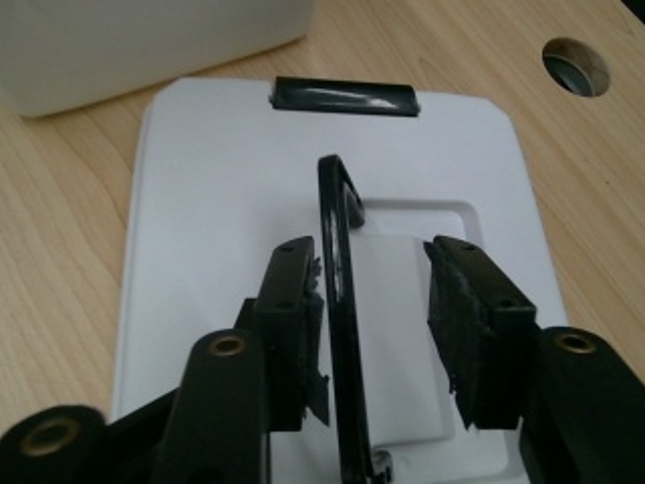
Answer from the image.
The additional distance from the camera to point (317, 59), beyond point (152, 148), is 6.5 centimetres.
Along the camera's viewing axis, the black latch clip at pixel (343, 97) is 19.9 centimetres out.
By my estimate, point (375, 136) is 19.6 centimetres from the camera.
In camera coordinates, point (184, 438) has a depth of 5.4 centimetres.
The straight-line distance between the black latch clip at pixel (343, 97) and point (375, 31) is 8.6 centimetres.
The camera's distance to point (375, 31) comes out to 25.8 centimetres.
